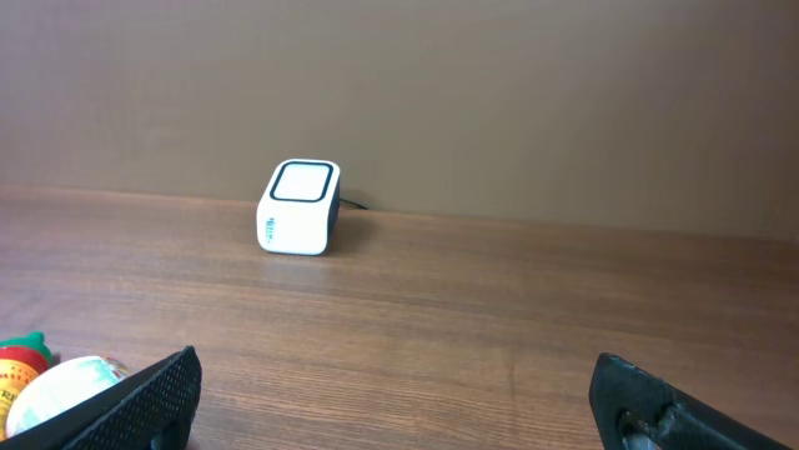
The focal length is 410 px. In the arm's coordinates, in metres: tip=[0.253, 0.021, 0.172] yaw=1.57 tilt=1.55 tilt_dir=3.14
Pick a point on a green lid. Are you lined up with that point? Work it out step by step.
Green lid: at (31, 341)
Spot straight below the gripper: below the picture
Offset right in the picture ≈ -0.273 m
Offset up in the picture ≈ 0.167 m
Picture right, in the arm's axes = (cos(yaw), sin(yaw)) = (cos(1.57), sin(1.57)) = (0.001, 1.000)
Picture up, in the arm's axes = (-sin(yaw), cos(yaw)) = (-1.000, 0.001)
Move = offset right × picture right + offset up × picture up = -0.273 × (0.001, 1.000) + 0.167 × (-1.000, 0.001) = (-0.167, -0.273) m
New position = tip + move = (0.253, 0.021) + (-0.167, -0.273) = (0.086, -0.252) m
Length of the move = √((-0.167)² + (-0.273)²) = 0.320 m
Lined up (within 0.02 m)? 0.320 ≥ 0.02, so no
